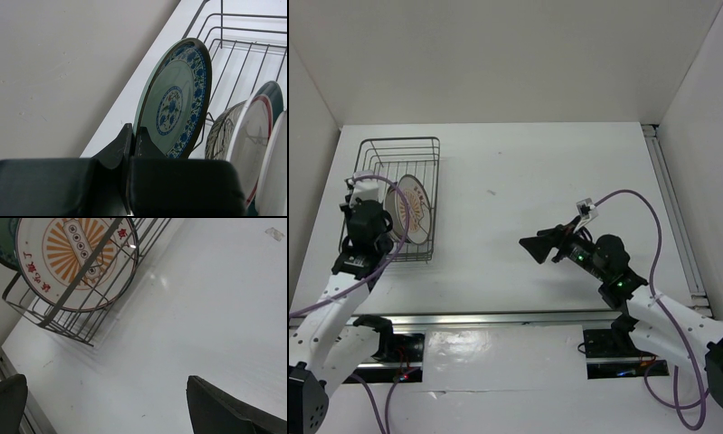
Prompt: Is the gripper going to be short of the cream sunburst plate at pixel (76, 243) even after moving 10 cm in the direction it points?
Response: Yes

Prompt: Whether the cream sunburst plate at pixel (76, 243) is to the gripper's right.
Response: No

